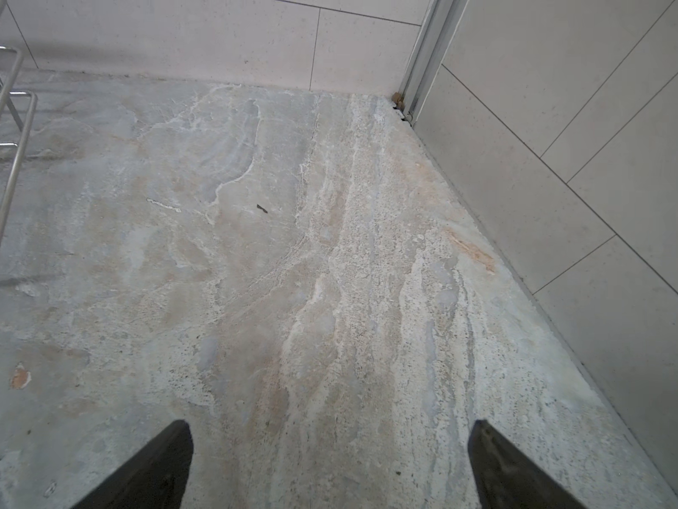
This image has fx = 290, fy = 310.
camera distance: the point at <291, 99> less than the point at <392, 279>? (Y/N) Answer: N
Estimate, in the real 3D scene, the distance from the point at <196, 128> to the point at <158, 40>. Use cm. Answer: 13.7
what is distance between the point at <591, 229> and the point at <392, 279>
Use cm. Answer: 19.6
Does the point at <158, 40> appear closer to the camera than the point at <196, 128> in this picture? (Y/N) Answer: N
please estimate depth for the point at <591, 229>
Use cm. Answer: 27.3
